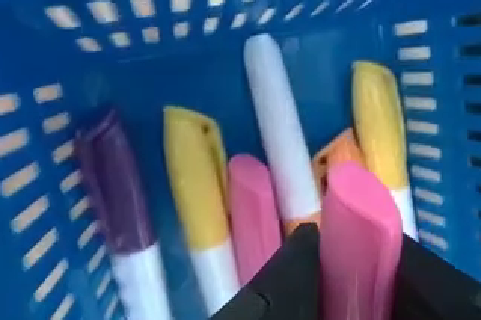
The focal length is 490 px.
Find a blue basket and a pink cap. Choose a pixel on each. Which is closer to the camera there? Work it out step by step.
Blue basket: pixel (35, 41), depth: about 9.3 cm
Pink cap: pixel (257, 227), depth: about 13.2 cm
Depths: 9.3 < 13.2
Closer: blue basket
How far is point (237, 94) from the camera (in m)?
0.14
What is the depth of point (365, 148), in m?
0.14
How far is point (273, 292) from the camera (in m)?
0.07
